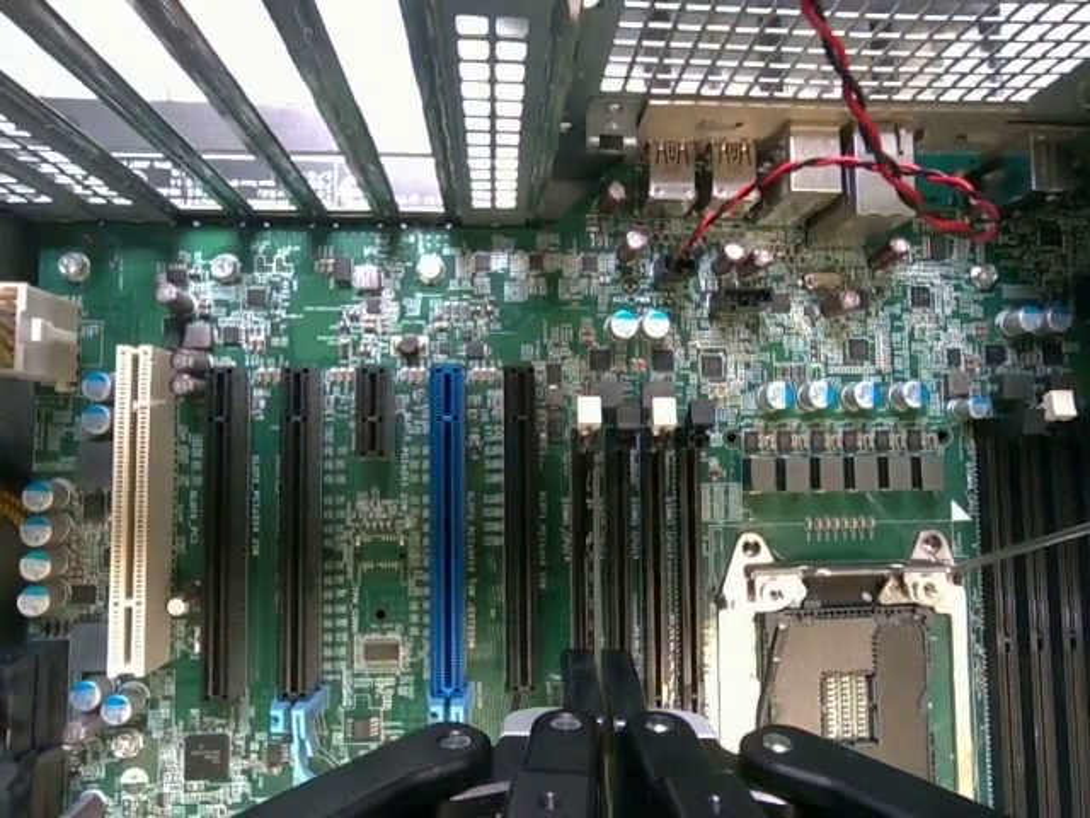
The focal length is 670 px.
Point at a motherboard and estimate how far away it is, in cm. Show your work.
Location: (358, 472)
Opposite edges: (32, 512), (974, 494)
Apparent size = √((974 − 32)² + (512 − 494)²) = 942 px
Real size ≈ 27.1 cm
Distance = focal length × real size / apparent size = 670 × 27.1 / 942 = 19.3 cm
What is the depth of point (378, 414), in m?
0.186
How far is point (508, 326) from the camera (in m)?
0.197
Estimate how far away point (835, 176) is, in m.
0.177
